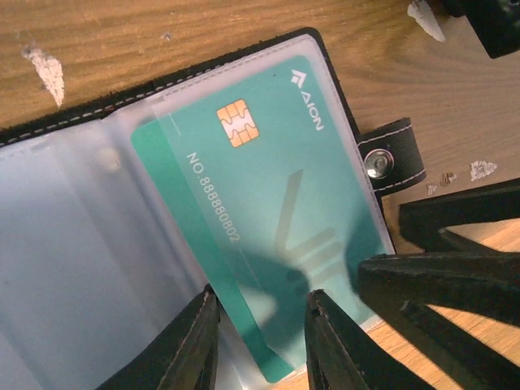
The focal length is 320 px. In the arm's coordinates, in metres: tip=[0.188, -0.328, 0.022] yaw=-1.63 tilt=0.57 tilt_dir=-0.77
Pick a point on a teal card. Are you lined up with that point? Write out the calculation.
Teal card: pixel (248, 164)
Where the gripper would land: (261, 312)
Error right in the picture ≈ -0.006 m
Error up in the picture ≈ 0.044 m
Picture right, in the arm's axes = (cos(yaw), sin(yaw)) = (cos(-1.63), sin(-1.63)) = (-0.059, -0.998)
Picture up, in the arm's axes = (-sin(yaw), cos(yaw)) = (0.998, -0.059)
Move = error right * picture right + error up * picture up = -0.006 * (-0.059, -0.998) + 0.044 * (0.998, -0.059) = (0.044, 0.003) m
New position = tip + move = (0.188, -0.328) + (0.044, 0.003) = (0.232, -0.325) m
Distance to move = sqrt(0.044^2 + 0.003^2) = 0.044 m
Lined up (within 0.02 m)? 0.044 >= 0.02, so no
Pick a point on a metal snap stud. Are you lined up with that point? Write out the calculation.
Metal snap stud: pixel (378, 160)
Where the gripper would land: (261, 312)
Error right in the picture ≈ 0.040 m
Error up in the picture ≈ 0.046 m
Picture right, in the arm's axes = (cos(yaw), sin(yaw)) = (cos(-1.63), sin(-1.63)) = (-0.059, -0.998)
Picture up, in the arm's axes = (-sin(yaw), cos(yaw)) = (0.998, -0.059)
Move = error right * picture right + error up * picture up = 0.040 * (-0.059, -0.998) + 0.046 * (0.998, -0.059) = (0.044, -0.043) m
New position = tip + move = (0.188, -0.328) + (0.044, -0.043) = (0.232, -0.371) m
Distance to move = sqrt(0.044^2 + (-0.043)^2) = 0.062 m
Lined up (within 0.02 m)? 0.062 >= 0.02, so no
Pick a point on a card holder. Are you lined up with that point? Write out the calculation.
Card holder: pixel (112, 240)
Where the gripper would land: (261, 312)
Error right in the picture ≈ -0.040 m
Error up in the picture ≈ 0.024 m
Picture right, in the arm's axes = (cos(yaw), sin(yaw)) = (cos(-1.63), sin(-1.63)) = (-0.059, -0.998)
Picture up, in the arm's axes = (-sin(yaw), cos(yaw)) = (0.998, -0.059)
Move = error right * picture right + error up * picture up = -0.040 * (-0.059, -0.998) + 0.024 * (0.998, -0.059) = (0.026, 0.039) m
New position = tip + move = (0.188, -0.328) + (0.026, 0.039) = (0.214, -0.289) m
Distance to move = sqrt(0.026^2 + 0.039^2) = 0.047 m
Lined up (within 0.02 m)? 0.047 >= 0.02, so no
